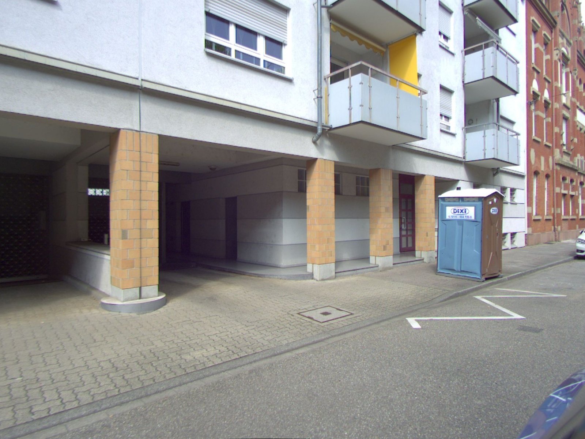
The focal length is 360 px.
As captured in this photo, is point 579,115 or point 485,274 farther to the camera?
point 579,115

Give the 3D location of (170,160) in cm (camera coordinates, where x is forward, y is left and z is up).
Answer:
(999, 344, 161)

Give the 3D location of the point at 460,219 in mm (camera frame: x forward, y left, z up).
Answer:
(9540, -4269, -5)

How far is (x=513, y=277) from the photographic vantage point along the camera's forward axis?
9.95 metres

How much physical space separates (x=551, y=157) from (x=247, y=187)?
1990 cm

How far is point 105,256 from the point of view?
6.27 m

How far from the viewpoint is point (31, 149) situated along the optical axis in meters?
8.04

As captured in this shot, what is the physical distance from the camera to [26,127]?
6981 mm

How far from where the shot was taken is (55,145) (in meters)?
7.64

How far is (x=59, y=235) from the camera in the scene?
9.46 m

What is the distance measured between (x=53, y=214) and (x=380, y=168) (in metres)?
9.43

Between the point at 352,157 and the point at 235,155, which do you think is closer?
the point at 352,157

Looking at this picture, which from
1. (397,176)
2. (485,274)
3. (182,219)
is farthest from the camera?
(182,219)

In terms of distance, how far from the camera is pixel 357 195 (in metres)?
11.7

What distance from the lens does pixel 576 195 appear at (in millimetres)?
25830

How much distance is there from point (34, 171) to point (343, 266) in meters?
9.08

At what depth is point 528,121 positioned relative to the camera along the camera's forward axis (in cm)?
1916

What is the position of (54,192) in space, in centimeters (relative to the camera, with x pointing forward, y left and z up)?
(998, 681, 74)

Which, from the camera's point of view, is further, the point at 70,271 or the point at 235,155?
the point at 235,155

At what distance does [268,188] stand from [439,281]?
4844mm

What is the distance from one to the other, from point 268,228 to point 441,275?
4679 mm

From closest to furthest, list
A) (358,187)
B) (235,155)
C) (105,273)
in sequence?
(105,273)
(235,155)
(358,187)

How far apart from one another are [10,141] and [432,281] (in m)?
9.77
